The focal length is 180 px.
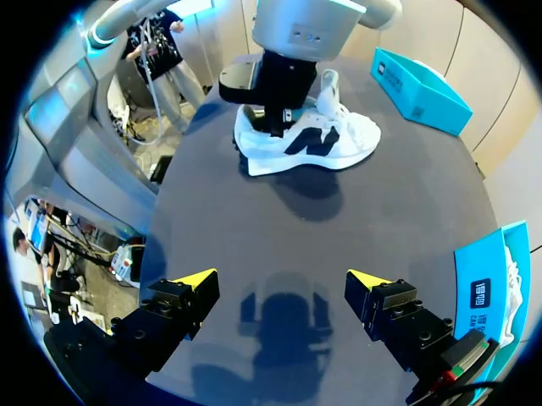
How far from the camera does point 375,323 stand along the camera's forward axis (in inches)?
2.57

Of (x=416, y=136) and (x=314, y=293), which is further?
(x=416, y=136)

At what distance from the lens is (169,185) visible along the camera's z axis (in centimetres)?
33.3

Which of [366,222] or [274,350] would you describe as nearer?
[274,350]

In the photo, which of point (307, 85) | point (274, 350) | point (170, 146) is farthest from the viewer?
point (170, 146)

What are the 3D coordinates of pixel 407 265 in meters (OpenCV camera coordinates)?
(0.218, 0.099, 0.243)

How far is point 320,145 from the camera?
0.278 metres

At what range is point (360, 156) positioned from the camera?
1.011 ft

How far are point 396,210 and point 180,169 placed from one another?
18.05 inches

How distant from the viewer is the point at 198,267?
0.855ft

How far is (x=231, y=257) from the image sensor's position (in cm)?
26.7

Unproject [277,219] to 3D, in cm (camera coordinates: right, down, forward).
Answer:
(-0.8, 1.9, 29.1)

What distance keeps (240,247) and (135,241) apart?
2.487ft

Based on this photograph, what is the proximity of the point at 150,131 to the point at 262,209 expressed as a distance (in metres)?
2.387

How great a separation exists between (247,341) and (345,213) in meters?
0.261

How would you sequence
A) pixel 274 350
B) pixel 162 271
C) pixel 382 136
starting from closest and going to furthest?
1. pixel 274 350
2. pixel 162 271
3. pixel 382 136

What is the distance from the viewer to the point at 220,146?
0.369 meters

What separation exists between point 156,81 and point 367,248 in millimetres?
1643

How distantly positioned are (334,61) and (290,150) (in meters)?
0.725

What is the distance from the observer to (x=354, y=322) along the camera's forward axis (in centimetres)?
21.4

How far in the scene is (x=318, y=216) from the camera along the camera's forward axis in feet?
0.952

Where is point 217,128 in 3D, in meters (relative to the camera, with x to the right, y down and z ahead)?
(-0.166, -0.203, 0.399)
